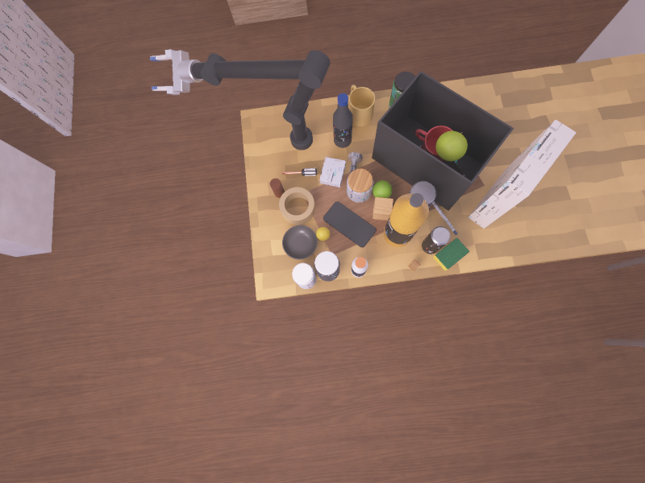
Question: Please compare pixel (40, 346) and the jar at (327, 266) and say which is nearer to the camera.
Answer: The jar at (327, 266)

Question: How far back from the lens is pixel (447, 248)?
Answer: 44.2 inches

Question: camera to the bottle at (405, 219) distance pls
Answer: 36.5 inches

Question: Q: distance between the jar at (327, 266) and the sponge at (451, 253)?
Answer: 14.9 inches

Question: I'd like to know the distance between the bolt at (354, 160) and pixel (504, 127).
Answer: 17.1 inches

